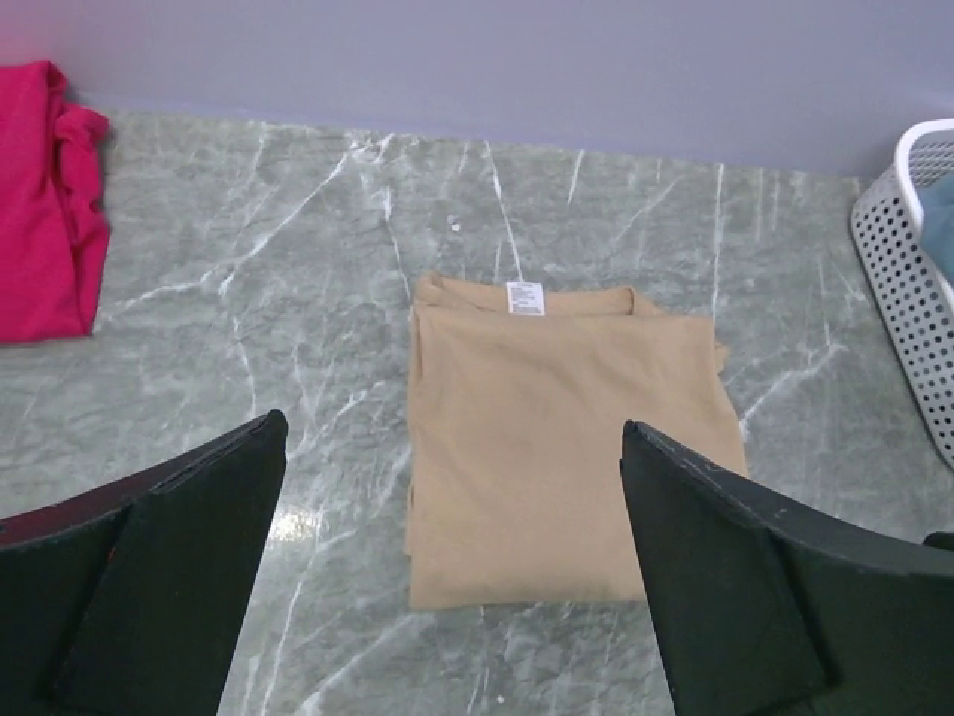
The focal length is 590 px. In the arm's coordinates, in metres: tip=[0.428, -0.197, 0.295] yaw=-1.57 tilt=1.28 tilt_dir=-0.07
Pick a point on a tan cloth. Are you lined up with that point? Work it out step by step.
Tan cloth: at (522, 402)
Going straight down, the gripper lands at: (373, 534)
Offset right in the picture ≈ 0.099 m
Offset up in the picture ≈ 0.094 m
Picture right, in the arm's axes = (cos(yaw), sin(yaw)) = (cos(-1.57), sin(-1.57)) = (0.001, -1.000)
Picture up, in the arm's axes = (-sin(yaw), cos(yaw)) = (1.000, 0.001)
Move = offset right × picture right + offset up × picture up = 0.099 × (0.001, -1.000) + 0.094 × (1.000, 0.001) = (0.094, -0.099) m
Goal = tip + move = (0.428, -0.197) + (0.094, -0.099) = (0.522, -0.296) m
Length of the move = √(0.094² + (-0.099)²) = 0.137 m
Lined up (within 0.02 m)? 0.137 ≥ 0.02, so no
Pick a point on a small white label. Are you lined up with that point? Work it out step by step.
Small white label: at (525, 297)
Going straight down, the gripper lands at: (373, 534)
Offset right in the picture ≈ 0.107 m
Offset up in the picture ≈ 0.189 m
Picture right, in the arm's axes = (cos(yaw), sin(yaw)) = (cos(-1.57), sin(-1.57)) = (0.001, -1.000)
Picture up, in the arm's axes = (-sin(yaw), cos(yaw)) = (1.000, 0.001)
Move = offset right × picture right + offset up × picture up = 0.107 × (0.001, -1.000) + 0.189 × (1.000, 0.001) = (0.189, -0.107) m
Goal = tip + move = (0.428, -0.197) + (0.189, -0.107) = (0.617, -0.304) m
Length of the move = √(0.189² + (-0.107)²) = 0.217 m
Lined up (within 0.02 m)? 0.217 ≥ 0.02, so no
